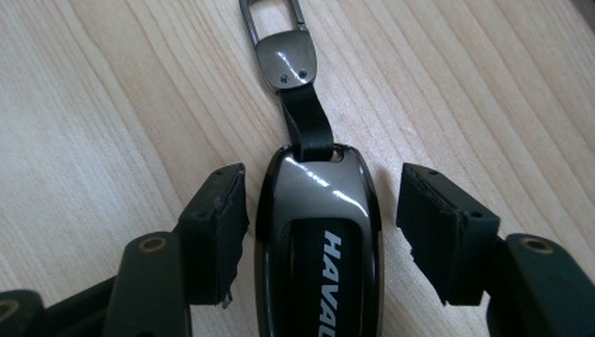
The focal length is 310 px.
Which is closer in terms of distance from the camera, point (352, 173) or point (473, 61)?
point (352, 173)

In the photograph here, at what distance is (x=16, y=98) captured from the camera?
111 mm

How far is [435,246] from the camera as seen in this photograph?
74 mm

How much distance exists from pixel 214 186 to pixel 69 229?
0.069 m

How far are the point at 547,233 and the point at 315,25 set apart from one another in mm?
118

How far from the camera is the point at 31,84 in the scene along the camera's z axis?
11.2cm

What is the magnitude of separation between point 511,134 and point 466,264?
75mm

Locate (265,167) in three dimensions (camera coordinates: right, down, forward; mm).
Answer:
(-11, -1, 112)

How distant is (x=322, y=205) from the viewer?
3.74 inches

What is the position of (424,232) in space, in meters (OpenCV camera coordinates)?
(0.033, 0.016, 0.079)

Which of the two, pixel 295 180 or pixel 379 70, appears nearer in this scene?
pixel 295 180

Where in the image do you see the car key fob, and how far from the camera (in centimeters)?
(317, 253), 9.8 centimeters

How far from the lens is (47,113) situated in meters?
0.111

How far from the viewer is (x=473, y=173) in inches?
4.51

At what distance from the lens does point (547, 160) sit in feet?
0.379

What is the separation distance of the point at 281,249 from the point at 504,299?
0.058 metres

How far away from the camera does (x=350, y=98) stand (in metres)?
0.115
